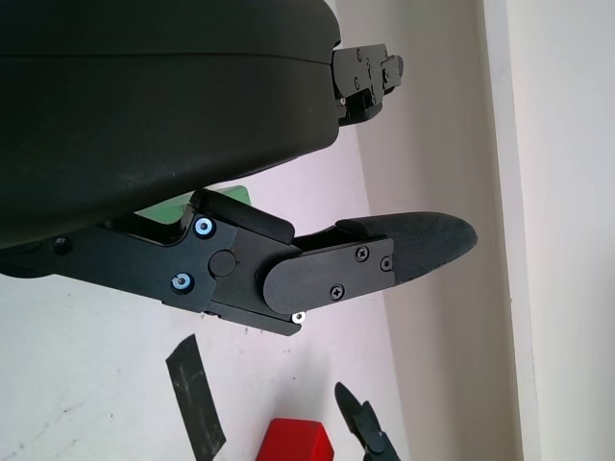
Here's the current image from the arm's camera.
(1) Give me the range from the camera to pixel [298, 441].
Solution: Seen from the camera, pixel [298, 441] lies at a depth of 30.8 centimetres.
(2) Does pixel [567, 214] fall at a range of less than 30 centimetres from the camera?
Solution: no
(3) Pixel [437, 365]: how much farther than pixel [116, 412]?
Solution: The extra depth of pixel [437, 365] over pixel [116, 412] is 57.9 centimetres.
